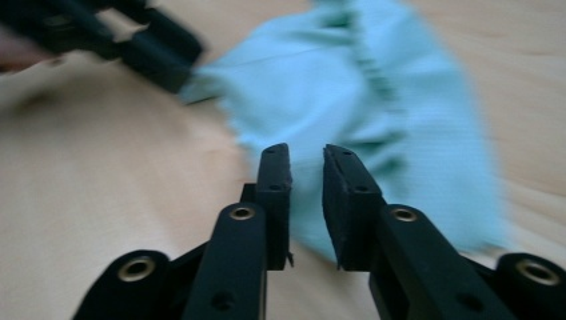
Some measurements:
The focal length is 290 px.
(1) I'm trying to tell which is farther from the camera, the spot at pixel (23, 178) or the spot at pixel (102, 248).
Solution: The spot at pixel (23, 178)
(2) distance camera the spot at pixel (537, 107)
Solution: 17.9 centimetres
(3) Is the spot at pixel (196, 127) nearer the camera than the spot at pixel (95, 50), or is it the reverse?
Solution: The spot at pixel (95, 50)
(4) Work out how far the spot at pixel (337, 136) is from the camera's viewpoint.
Solution: 15.3 centimetres
(5) Does the spot at pixel (136, 203) fall at a range of less than 11 centimetres from the camera? Yes or no?
Solution: No
(6) Please estimate how far the spot at pixel (95, 50) lies from the spot at pixel (102, 248).
Solution: 10.9 centimetres
